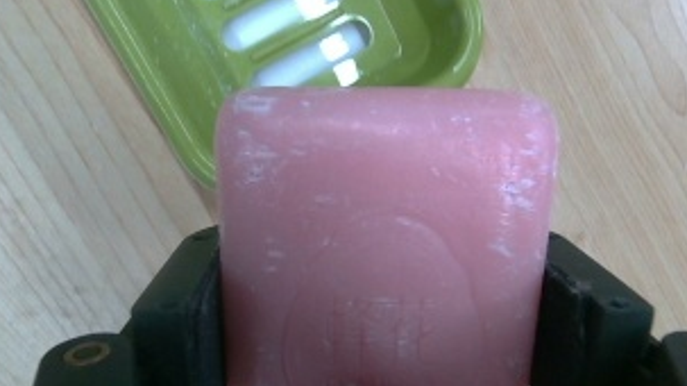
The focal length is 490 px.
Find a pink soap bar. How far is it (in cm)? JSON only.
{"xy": [386, 182], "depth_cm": 7.0}
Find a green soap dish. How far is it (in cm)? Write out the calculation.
Position in the image: (214, 35)
Opposite edges: (134, 80), (465, 80)
Size in pixels = 465 - 134 = 331 px
Actual size: about 8.8 cm
Depth = focal length * actual size / size in pixels = 490 * 8.8 / 331 = 13.0 cm
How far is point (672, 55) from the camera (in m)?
0.175
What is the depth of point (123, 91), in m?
0.159
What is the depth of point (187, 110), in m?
0.130
